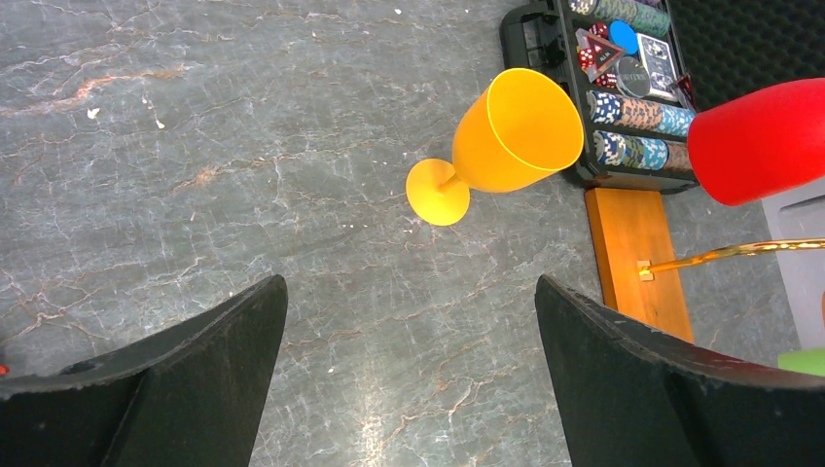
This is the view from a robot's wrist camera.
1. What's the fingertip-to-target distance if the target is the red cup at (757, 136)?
I estimate 304 millimeters.
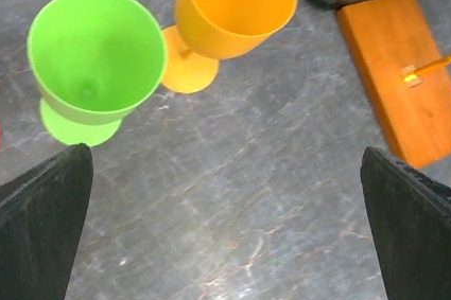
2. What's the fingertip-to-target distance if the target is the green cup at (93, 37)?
I estimate 231 millimeters.
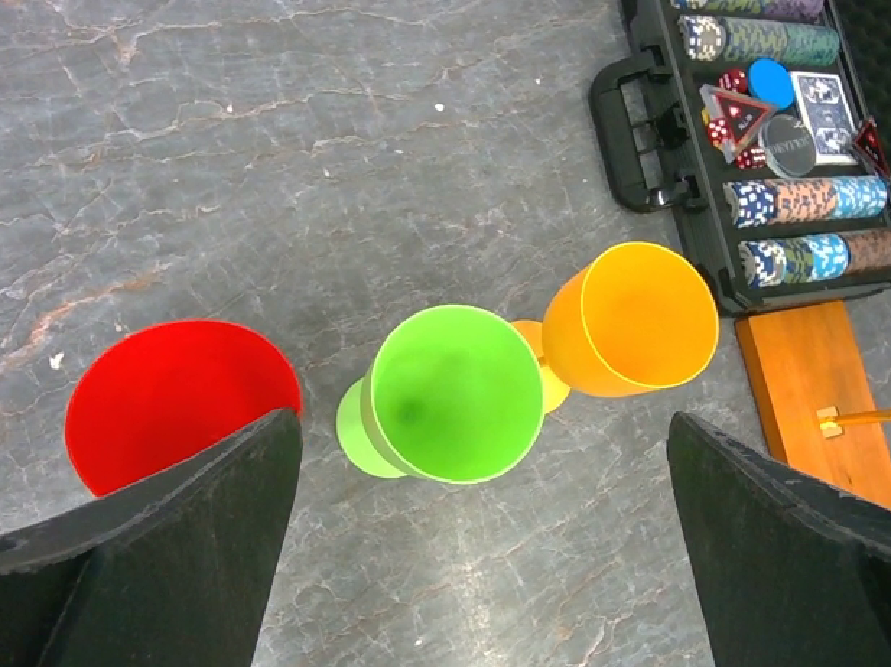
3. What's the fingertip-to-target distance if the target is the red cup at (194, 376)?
I estimate 178 millimeters.
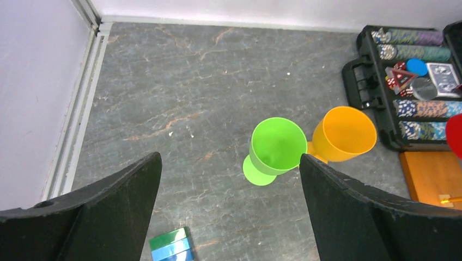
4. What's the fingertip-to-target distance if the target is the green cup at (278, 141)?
I estimate 276 millimeters.
